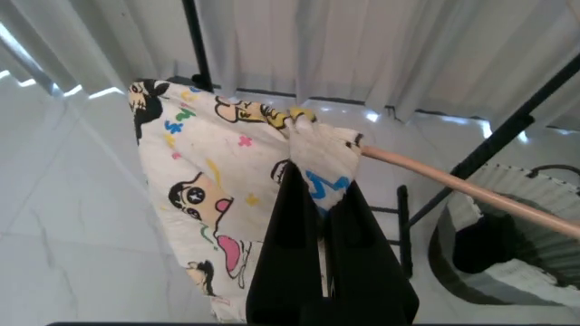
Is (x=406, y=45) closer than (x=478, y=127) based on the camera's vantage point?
Yes

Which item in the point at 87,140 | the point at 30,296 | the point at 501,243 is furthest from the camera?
the point at 87,140

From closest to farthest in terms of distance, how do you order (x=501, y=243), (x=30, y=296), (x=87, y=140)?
(x=501, y=243), (x=30, y=296), (x=87, y=140)

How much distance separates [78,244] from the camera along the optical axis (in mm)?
1164

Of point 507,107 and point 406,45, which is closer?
point 406,45

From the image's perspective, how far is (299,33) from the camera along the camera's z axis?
1260mm

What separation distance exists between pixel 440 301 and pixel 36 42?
6.702ft

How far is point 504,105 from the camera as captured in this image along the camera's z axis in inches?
56.63

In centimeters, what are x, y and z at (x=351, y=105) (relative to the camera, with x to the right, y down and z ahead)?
(34.3, -32.5, 160.1)

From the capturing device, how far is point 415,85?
4.487ft

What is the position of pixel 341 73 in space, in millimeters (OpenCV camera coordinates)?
(269, -466, 1493)

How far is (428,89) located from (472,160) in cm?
70.0

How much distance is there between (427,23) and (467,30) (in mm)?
157

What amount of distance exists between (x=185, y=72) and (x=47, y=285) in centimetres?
113.3

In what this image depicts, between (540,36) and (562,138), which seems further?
(562,138)

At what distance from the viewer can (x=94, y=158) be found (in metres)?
1.366

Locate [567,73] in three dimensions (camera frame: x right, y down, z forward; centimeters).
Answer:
(51.4, -16.9, 53.5)

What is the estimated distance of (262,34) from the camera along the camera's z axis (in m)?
1.342

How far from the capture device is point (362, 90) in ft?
5.071

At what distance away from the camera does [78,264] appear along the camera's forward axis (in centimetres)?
112.3

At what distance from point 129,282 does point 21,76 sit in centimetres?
128.2

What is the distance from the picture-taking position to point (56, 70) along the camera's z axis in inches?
56.78

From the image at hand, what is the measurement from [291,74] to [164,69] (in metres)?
0.689
